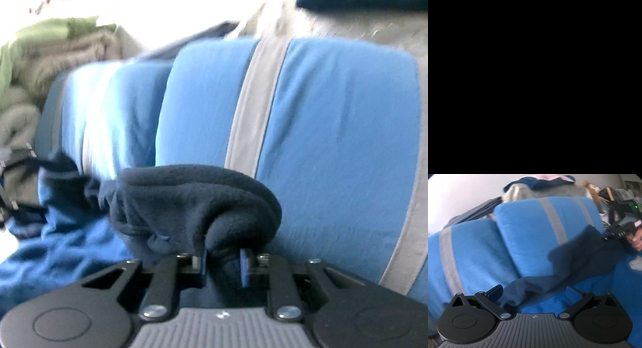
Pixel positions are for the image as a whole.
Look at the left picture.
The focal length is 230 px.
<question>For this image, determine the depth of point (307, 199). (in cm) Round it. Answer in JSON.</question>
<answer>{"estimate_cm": 22}</answer>
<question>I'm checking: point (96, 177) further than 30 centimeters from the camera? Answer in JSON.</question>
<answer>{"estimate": true}</answer>
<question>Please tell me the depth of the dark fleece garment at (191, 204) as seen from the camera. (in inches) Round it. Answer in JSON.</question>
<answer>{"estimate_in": 5}</answer>
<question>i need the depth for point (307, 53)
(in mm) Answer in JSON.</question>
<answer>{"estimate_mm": 227}</answer>
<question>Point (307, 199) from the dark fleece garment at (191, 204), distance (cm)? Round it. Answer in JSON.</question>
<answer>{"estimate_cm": 15}</answer>
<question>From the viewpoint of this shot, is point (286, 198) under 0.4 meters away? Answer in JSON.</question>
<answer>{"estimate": true}</answer>
